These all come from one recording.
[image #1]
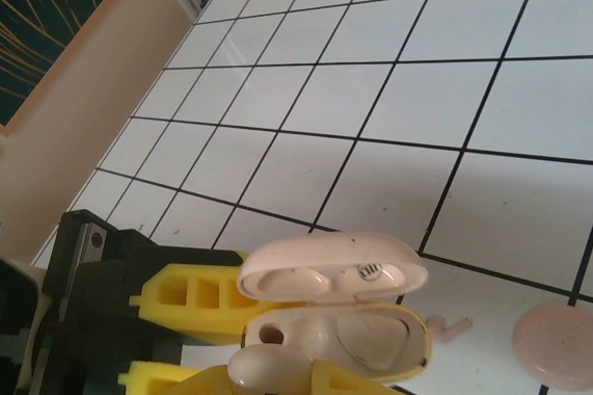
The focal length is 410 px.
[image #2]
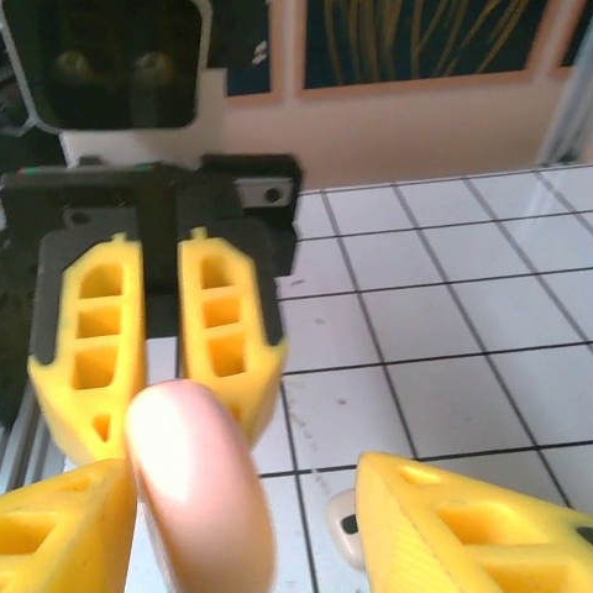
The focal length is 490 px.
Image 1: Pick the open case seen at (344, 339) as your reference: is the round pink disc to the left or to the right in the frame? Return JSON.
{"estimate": "right"}
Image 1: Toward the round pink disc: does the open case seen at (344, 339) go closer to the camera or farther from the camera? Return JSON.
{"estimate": "farther"}
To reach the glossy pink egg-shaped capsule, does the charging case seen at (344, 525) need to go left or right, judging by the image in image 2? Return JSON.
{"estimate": "left"}
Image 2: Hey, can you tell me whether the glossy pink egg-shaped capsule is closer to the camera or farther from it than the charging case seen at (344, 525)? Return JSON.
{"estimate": "closer"}
